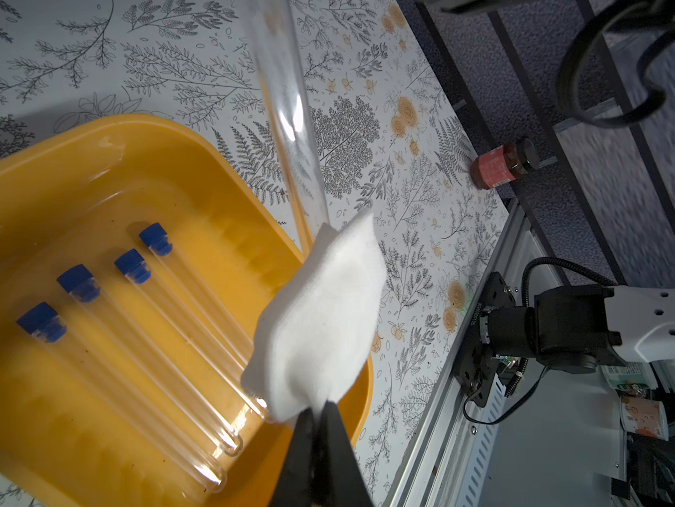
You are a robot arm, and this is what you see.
Say the move that gets the fingers lined up with the yellow plastic tray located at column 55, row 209. Use centimeters. Return JSON. Count right and down as positive.
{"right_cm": -15.4, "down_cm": -3.2}
Distance from the jaw tips to the yellow plastic tray along the approach axis? Use centimeters. Return JSON.
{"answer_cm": 10.1}
